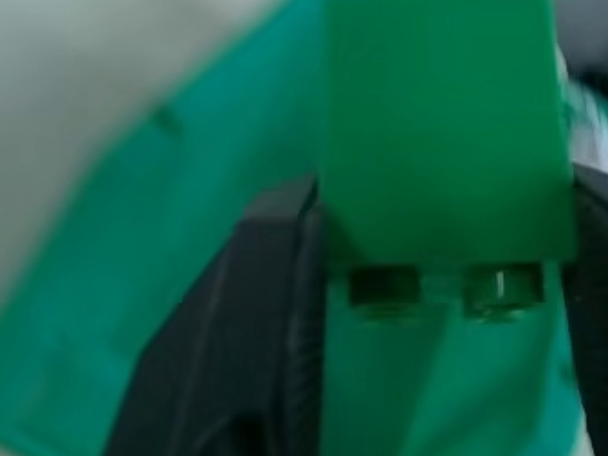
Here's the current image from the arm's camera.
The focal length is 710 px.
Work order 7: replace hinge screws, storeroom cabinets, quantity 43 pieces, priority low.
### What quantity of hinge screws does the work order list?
43 pieces

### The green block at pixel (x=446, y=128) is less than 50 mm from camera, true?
No.

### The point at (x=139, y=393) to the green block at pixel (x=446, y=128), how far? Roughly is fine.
47 mm.

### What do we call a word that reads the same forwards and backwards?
A word that reads the same both ways is called a palindrome.

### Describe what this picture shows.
A blurry close-up shows a green block with two short stubs on its lower edge between dark gripper fingers, with a teal-green surface behind it.

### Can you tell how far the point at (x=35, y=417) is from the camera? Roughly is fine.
155 mm.

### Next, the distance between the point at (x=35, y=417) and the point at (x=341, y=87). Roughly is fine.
103 mm.

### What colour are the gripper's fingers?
The gripper's fingers are black.

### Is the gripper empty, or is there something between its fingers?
Something is between them

